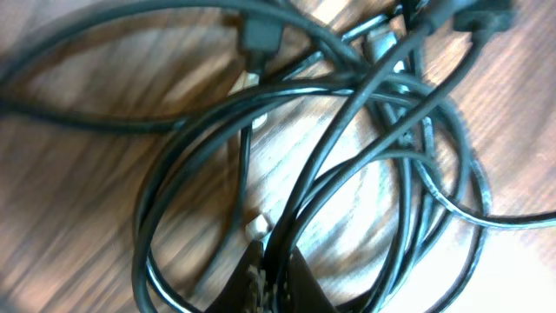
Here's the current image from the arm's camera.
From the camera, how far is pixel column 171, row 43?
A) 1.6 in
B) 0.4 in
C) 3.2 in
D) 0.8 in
C) 3.2 in

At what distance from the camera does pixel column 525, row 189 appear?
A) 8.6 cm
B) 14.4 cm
B) 14.4 cm

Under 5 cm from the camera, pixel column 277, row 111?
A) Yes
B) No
B) No

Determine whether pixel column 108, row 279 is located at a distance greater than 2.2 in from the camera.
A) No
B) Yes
B) Yes

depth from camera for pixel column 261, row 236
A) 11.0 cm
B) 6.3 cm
A) 11.0 cm

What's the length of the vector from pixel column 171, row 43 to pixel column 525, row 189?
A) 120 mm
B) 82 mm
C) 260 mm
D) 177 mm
D) 177 mm

